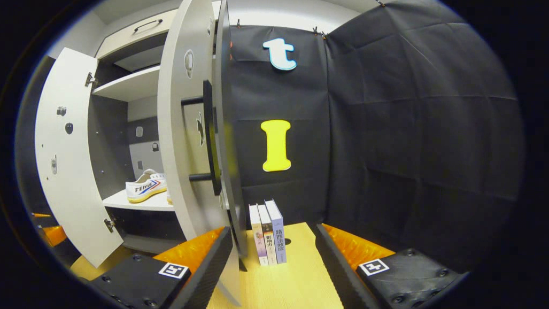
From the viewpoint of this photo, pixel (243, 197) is 32 inches away.
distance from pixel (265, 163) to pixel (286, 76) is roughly 22 inches
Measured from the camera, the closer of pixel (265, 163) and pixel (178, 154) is pixel (178, 154).
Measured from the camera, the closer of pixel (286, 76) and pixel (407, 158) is pixel (407, 158).
